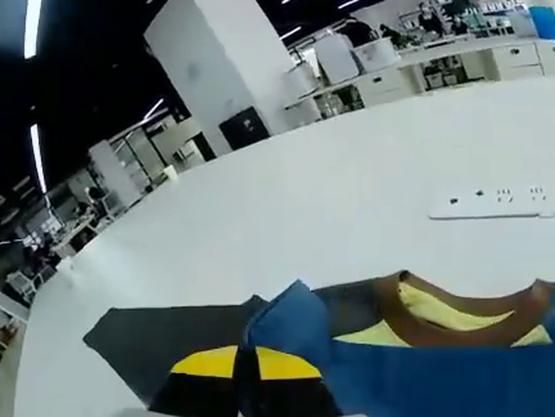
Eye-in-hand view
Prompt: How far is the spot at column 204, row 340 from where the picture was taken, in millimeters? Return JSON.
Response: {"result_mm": 233}

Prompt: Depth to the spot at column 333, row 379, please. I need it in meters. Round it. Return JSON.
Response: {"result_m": 0.14}

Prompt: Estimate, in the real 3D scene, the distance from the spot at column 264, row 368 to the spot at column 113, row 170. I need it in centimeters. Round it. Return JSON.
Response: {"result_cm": 610}

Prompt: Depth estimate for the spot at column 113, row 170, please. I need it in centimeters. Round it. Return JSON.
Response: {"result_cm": 501}

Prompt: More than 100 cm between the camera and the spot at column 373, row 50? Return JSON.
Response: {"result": true}

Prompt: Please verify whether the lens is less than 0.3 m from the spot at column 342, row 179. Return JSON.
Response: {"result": false}

